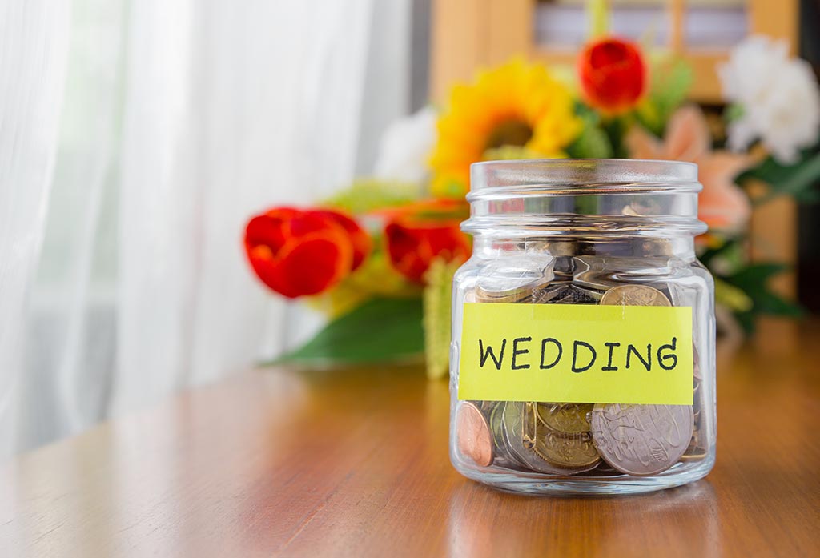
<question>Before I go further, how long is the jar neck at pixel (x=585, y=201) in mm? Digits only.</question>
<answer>72</answer>
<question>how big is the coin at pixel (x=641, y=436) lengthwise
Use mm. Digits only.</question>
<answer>30</answer>
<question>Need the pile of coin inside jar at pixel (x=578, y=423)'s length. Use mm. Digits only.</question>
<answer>87</answer>
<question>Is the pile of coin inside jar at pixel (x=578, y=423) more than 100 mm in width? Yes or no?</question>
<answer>No</answer>
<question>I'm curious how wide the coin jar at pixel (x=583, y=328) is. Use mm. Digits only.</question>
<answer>81</answer>
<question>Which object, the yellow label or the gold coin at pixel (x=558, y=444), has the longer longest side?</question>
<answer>yellow label</answer>
